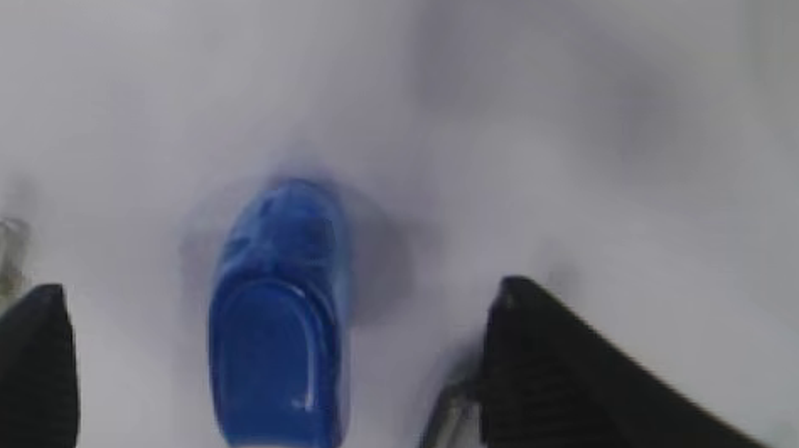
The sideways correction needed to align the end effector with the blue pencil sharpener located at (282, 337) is 1mm to the right.
